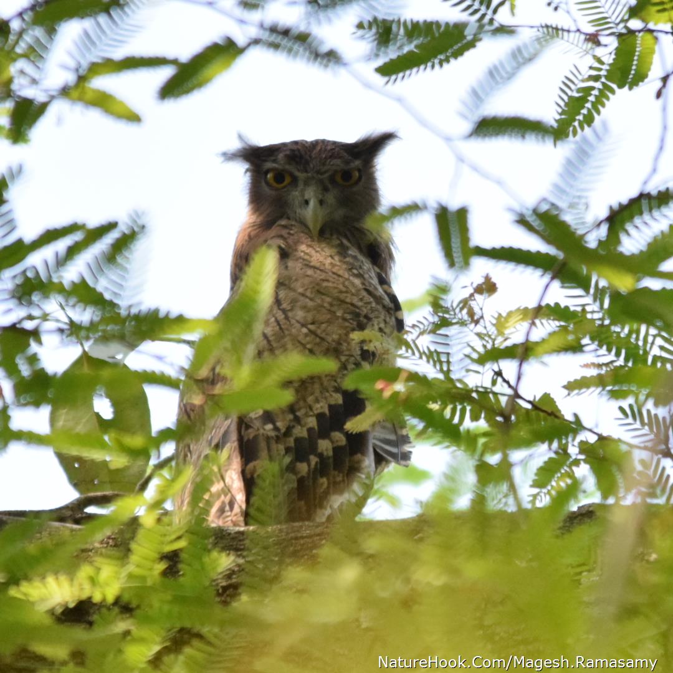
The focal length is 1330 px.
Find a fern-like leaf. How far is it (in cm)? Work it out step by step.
Location: (432, 52)
Opposite edges: (381, 75), (478, 32)
Apparent size = sqrt((478 - 381)^2 + (75 - 32)^2) = 106 px
True size: about 10.3 cm
Distance = focal length * true size / apparent size = 1330 * 10.3 / 106 = 129.2 cm
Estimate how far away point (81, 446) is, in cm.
108.7
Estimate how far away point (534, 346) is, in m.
1.246
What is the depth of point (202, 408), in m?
1.110
